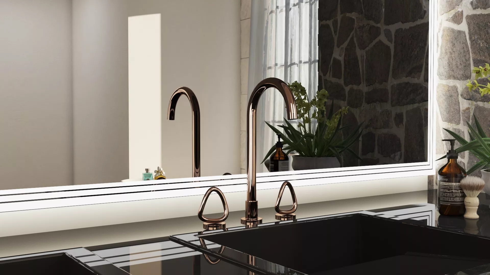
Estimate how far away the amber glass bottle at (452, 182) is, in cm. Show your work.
Opposite edges: (452, 138), (452, 216)
True size across the view ~ 24.5 cm
Size in the image = 216 - 138 = 78 px
Focal length ~ 460 px
Depth = focal length * true size / size in the image = 460 * 24.5 / 78 = 144.5 cm
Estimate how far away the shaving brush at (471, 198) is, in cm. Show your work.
Opposite edges: (474, 176), (466, 218)
True size across the view ~ 13.3 cm
Size in the image = sqrt((474 - 466)**2 + (218 - 176)**2) = 43 px
Depth = focal length * true size / size in the image = 460 * 13.3 / 43 = 142.3 cm
